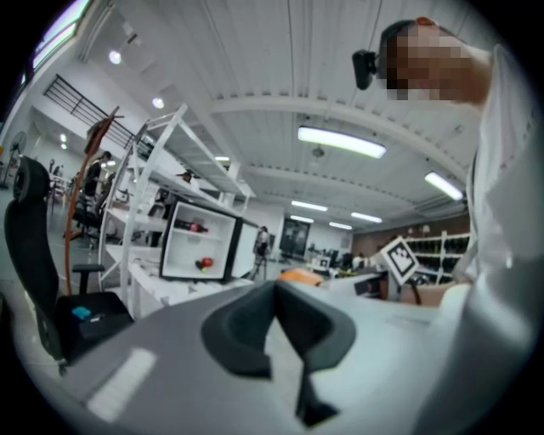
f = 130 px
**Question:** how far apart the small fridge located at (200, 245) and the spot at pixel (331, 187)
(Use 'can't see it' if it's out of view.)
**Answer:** 3.23 m

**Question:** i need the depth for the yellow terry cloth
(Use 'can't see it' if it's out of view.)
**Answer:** can't see it

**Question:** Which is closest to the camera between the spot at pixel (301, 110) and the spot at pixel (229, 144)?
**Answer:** The spot at pixel (301, 110)

